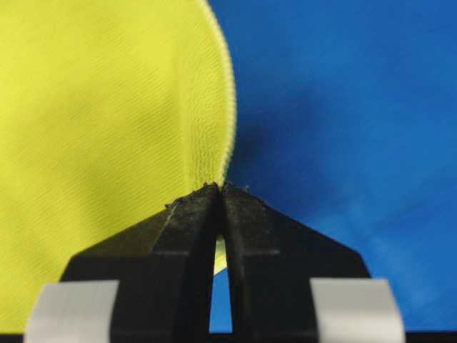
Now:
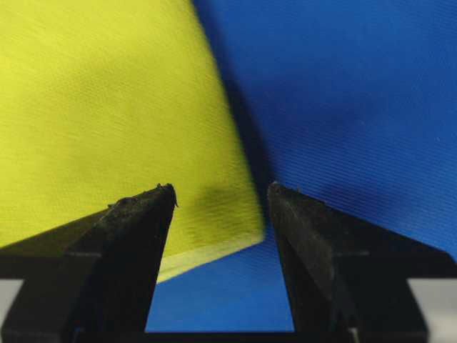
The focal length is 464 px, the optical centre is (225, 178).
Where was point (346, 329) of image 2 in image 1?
on the gripper
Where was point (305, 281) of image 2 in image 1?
on the gripper
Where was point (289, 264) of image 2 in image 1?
on the gripper
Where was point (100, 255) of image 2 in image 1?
on the gripper
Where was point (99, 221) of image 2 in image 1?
on the gripper
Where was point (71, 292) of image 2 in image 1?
on the gripper
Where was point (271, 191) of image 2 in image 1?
on the gripper
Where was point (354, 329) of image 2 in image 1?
on the gripper
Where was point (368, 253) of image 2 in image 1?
on the gripper
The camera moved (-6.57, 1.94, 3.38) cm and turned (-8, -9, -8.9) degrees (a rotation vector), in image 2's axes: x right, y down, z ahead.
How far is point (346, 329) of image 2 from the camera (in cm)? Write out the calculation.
In image 1: it moves with the camera, so can't triangulate
Depth by eye ≈ 8.0 cm
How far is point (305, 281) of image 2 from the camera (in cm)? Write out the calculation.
In image 1: it moves with the camera, so can't triangulate
Depth by eye ≈ 12.1 cm
